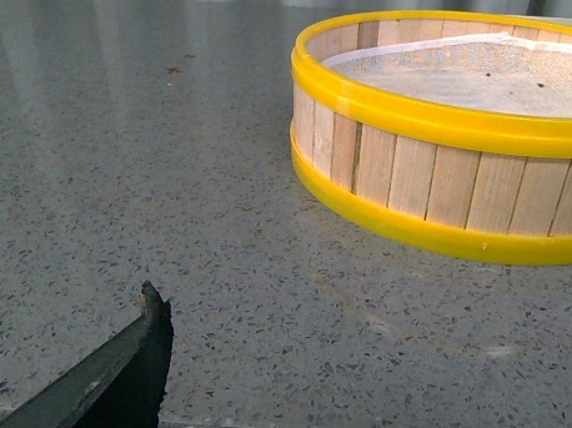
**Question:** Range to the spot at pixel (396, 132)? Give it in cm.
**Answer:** 20.6 centimeters

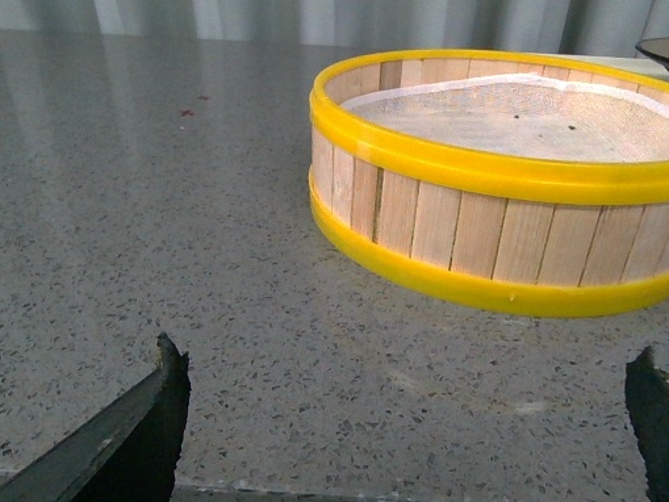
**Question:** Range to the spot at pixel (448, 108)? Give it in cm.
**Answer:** 37.2 centimeters

